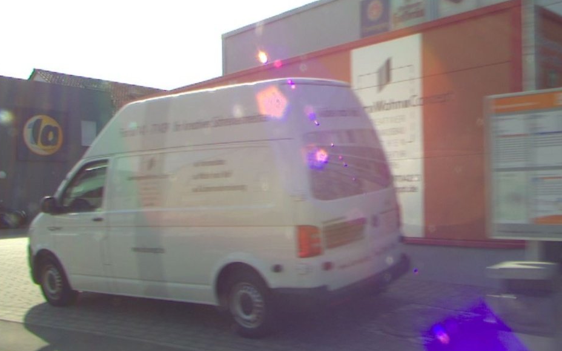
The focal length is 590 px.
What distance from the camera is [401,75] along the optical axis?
7847 millimetres

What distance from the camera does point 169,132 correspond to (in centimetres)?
662

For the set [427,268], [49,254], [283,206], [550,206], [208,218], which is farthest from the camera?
[49,254]

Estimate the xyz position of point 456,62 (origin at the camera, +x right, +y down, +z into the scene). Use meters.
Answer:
(2.16, -1.34, 7.16)

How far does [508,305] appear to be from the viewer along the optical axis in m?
5.83

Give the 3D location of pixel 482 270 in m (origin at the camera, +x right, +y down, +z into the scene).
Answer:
(2.36, 1.06, 6.68)

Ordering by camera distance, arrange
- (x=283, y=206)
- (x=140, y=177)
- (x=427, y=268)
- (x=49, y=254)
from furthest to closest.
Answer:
1. (x=49, y=254)
2. (x=427, y=268)
3. (x=140, y=177)
4. (x=283, y=206)

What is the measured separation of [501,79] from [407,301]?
2.70m

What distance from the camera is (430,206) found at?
24.3 feet

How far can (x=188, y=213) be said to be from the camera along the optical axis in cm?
629

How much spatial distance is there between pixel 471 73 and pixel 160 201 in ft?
12.7

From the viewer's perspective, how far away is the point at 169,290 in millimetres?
6579

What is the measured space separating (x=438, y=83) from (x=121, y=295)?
16.2 feet

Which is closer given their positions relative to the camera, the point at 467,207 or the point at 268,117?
the point at 268,117

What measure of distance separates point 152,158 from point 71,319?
79.5 inches

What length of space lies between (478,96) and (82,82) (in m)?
38.1

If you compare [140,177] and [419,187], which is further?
[419,187]

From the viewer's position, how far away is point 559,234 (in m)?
3.17

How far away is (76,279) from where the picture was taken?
25.3 ft

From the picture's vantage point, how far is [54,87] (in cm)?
3311

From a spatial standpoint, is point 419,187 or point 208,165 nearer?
point 208,165

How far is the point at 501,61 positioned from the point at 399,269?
2.64m

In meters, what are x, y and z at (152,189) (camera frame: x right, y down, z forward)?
(-1.35, 0.15, 6.69)
